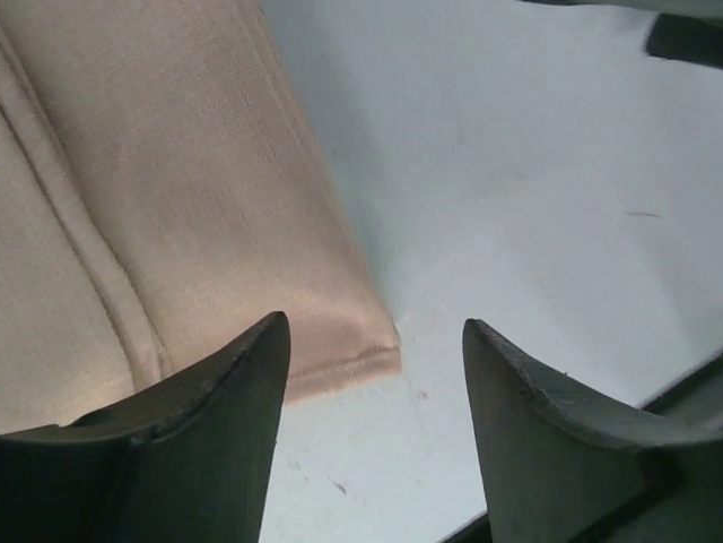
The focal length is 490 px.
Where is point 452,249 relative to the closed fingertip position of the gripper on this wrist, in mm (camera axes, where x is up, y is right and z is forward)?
(27, 33, 45)

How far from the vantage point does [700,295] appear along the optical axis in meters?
0.205

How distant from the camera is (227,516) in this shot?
0.090m

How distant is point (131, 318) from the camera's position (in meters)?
0.194

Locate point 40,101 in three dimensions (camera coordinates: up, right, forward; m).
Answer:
(0.059, -0.112, 0.171)

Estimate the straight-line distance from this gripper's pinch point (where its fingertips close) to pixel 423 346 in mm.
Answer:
61

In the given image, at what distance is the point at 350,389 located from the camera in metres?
0.208

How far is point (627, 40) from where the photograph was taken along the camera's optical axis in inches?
6.91

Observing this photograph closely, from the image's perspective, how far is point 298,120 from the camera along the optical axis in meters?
0.178

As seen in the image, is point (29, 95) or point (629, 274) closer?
point (29, 95)

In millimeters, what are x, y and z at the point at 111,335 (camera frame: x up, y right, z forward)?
(-25, -99, 195)

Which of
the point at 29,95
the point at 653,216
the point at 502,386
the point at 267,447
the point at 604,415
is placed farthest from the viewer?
the point at 653,216

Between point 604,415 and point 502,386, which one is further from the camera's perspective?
point 502,386

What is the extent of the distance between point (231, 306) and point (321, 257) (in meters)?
0.041

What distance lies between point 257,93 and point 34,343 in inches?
5.19

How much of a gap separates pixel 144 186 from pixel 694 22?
0.636ft

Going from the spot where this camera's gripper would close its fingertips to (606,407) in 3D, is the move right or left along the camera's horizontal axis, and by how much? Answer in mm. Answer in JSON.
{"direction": "right", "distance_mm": 38}

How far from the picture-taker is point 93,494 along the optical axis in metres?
0.053

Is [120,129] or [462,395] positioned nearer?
[120,129]

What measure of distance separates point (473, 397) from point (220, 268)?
0.366 ft

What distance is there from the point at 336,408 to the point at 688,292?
16.1cm

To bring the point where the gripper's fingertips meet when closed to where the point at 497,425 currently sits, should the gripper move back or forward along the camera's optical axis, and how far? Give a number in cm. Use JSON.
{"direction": "back", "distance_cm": 4.9}

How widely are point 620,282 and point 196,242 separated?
17.4 centimetres

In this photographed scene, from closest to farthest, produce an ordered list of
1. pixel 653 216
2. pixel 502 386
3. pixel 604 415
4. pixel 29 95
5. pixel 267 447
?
pixel 604 415 < pixel 502 386 < pixel 267 447 < pixel 29 95 < pixel 653 216

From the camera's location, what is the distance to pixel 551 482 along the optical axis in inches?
2.74

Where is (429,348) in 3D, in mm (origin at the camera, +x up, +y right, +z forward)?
(-33, 29, 205)

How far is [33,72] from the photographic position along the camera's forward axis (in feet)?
0.554
